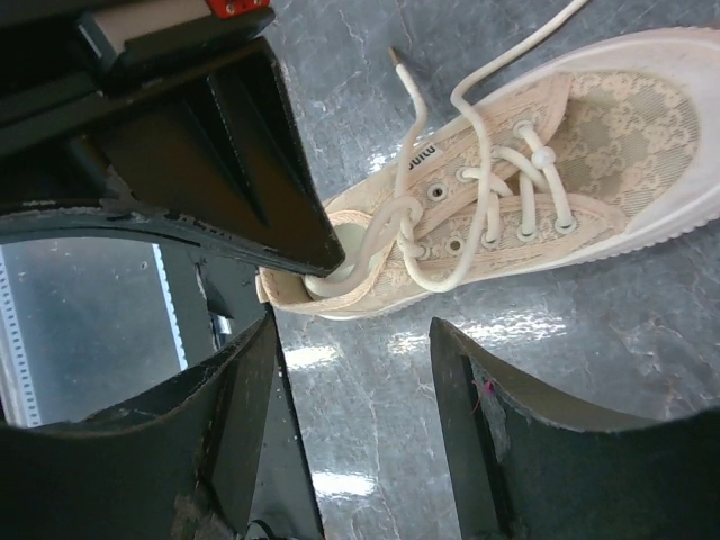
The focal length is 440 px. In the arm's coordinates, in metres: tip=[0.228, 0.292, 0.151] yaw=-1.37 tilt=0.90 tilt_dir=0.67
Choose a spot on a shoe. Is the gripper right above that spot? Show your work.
Shoe: at (586, 162)
Spot straight below the gripper: (468, 285)
Gap right in the picture: about 0.064 m
Gap up in the picture: about 0.065 m
Picture right, in the arm's axes = (cos(yaw), sin(yaw)) = (cos(-1.37), sin(-1.37)) = (0.199, -0.980)
Picture up, in the arm's axes = (-sin(yaw), cos(yaw)) = (0.980, 0.199)
Move = gap right * picture right + gap up * picture up = 0.064 * (0.199, -0.980) + 0.065 * (0.980, 0.199) = (0.076, -0.050) m
Goal = tip + move = (0.228, 0.292) + (0.076, -0.050) = (0.304, 0.242) m
Length of the move = sqrt(0.076^2 + (-0.050)^2) = 0.091 m
Lined up (within 0.02 m)? 0.091 >= 0.02, so no
